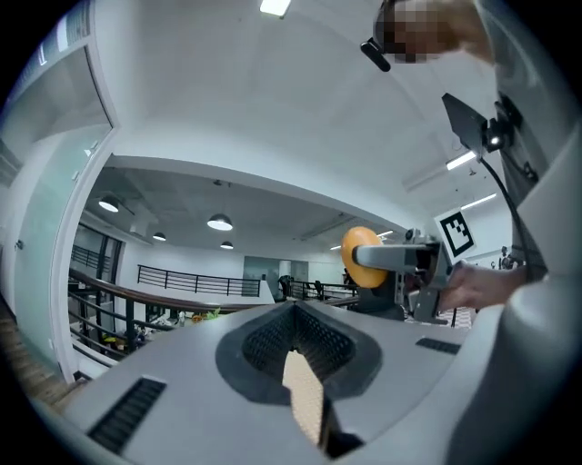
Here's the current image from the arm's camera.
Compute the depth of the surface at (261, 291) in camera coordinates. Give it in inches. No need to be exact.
236 in.
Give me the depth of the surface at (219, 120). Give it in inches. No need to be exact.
The depth is 51 in.
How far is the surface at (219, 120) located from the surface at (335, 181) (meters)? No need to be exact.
I'd say 1.70 m.
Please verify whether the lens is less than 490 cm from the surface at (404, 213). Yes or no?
yes
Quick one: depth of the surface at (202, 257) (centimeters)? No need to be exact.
Maybe 564 cm.
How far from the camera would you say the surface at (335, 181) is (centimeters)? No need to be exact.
The surface at (335, 181) sits about 175 cm away.
